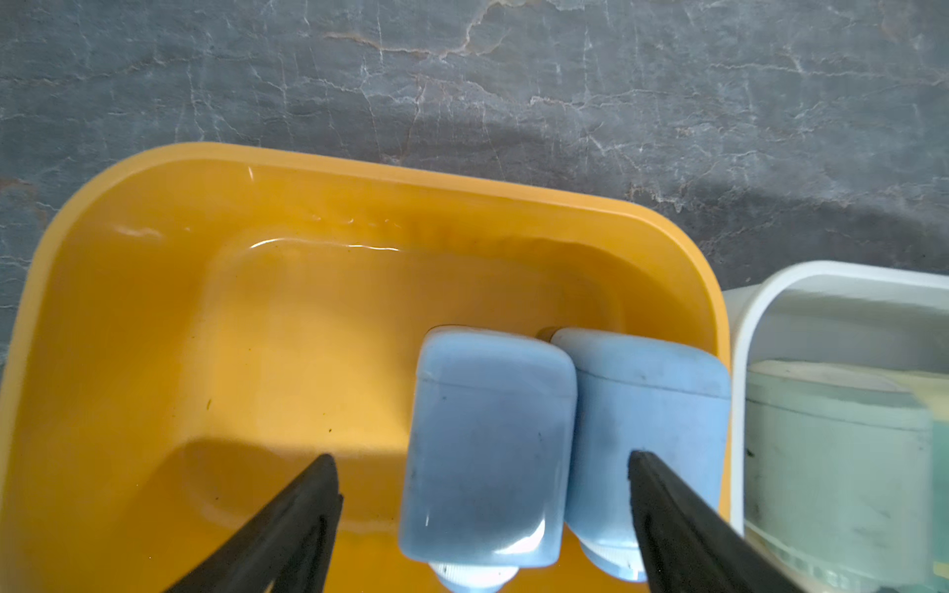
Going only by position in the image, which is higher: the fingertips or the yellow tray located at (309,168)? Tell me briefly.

The yellow tray located at (309,168) is higher in the image.

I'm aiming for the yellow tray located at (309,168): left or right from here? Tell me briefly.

For the yellow tray located at (309,168), it's left.

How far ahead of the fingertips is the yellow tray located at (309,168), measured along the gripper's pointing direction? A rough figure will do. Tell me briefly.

Roughly 2 inches.

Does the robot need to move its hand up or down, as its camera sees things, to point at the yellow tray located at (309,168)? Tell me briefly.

Shift up.

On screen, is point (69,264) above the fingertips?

Yes.

